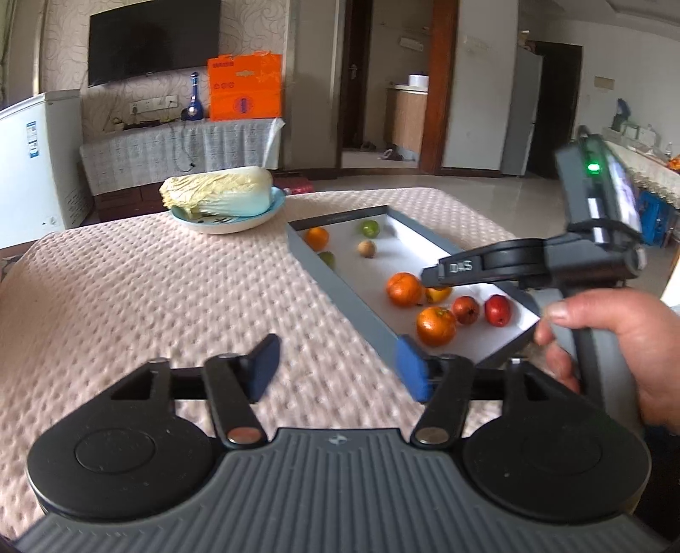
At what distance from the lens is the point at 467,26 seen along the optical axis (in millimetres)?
1972

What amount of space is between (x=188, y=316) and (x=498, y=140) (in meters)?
3.25

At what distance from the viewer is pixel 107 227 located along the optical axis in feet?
1.57

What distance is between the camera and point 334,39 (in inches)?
70.69

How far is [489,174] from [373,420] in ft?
10.66

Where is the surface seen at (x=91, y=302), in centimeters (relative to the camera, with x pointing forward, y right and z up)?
(30.6, -31.0, -4.5)

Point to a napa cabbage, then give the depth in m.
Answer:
[219, 192], 0.474 m

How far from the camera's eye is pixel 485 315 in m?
0.32

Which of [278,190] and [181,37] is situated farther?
[181,37]

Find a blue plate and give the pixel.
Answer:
(225,223)

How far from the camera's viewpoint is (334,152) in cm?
224.9

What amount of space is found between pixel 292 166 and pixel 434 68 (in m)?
1.53

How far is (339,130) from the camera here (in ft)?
7.15

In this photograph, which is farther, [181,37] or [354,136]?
[354,136]

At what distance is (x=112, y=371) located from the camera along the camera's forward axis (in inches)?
9.12

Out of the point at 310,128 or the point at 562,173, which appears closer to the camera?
the point at 562,173

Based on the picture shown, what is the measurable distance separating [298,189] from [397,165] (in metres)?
1.28

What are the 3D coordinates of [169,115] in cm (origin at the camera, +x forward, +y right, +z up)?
(170.3, -111.6, 99.8)

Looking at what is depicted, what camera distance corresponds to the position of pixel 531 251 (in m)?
0.16
